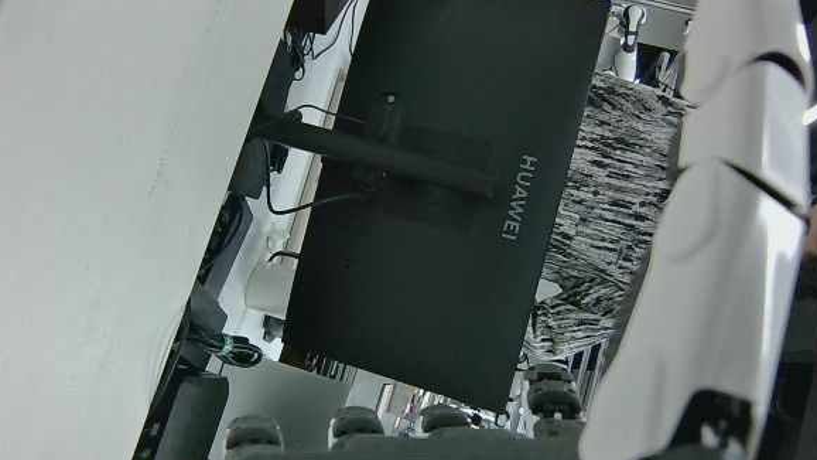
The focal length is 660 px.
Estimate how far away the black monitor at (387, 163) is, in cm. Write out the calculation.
True size ≈ 37.0 cm
Edges: (263, 131), (557, 208)
Size in pixels = √((557 - 263)² + (208 - 131)²) = 304 px
Distance = focal length · true size / size in pixels = 660 · 37.0 / 304 = 80.3 cm
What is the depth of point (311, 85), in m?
1.07
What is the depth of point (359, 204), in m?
0.87
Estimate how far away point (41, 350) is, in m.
0.45
